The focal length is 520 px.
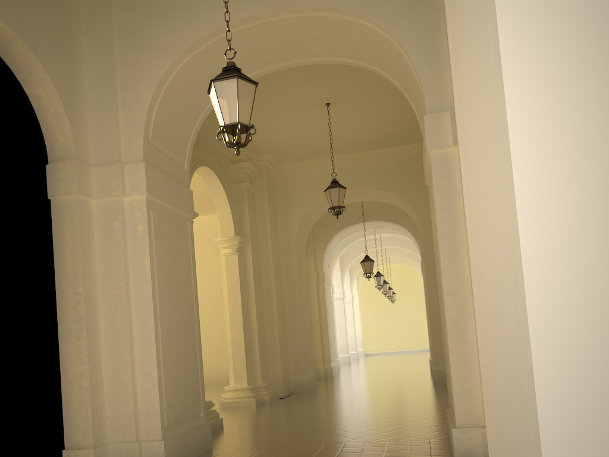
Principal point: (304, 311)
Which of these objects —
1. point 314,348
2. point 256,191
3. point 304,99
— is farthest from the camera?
point 314,348

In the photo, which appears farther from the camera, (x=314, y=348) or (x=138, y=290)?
(x=314, y=348)

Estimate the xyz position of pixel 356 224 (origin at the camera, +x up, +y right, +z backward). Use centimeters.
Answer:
(324, 192, -1924)

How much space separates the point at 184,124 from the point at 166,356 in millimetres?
3459

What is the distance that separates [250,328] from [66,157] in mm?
7446

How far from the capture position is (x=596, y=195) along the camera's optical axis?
146 cm

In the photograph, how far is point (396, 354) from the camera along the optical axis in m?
34.6

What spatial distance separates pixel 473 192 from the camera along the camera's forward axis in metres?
2.44

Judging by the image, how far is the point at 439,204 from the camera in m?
5.94

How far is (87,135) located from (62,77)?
72 centimetres

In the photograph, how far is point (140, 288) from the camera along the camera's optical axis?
265 inches

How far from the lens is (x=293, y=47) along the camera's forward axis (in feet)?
24.0

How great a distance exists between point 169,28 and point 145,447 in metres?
5.38

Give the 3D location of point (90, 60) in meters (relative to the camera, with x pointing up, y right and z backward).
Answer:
(3.31, -2.82, -6.87)

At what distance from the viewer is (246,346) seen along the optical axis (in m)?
13.2

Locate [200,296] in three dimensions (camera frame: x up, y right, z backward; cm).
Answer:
(61, -411, -2049)

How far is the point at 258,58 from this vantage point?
747 centimetres

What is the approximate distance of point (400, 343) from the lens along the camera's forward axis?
40556 millimetres

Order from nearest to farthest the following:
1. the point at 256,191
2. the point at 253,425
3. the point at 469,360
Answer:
the point at 469,360 < the point at 253,425 < the point at 256,191

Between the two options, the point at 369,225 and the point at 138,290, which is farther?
the point at 369,225

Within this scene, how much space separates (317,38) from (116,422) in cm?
574

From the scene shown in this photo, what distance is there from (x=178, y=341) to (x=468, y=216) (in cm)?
529

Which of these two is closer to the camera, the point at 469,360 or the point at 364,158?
the point at 469,360
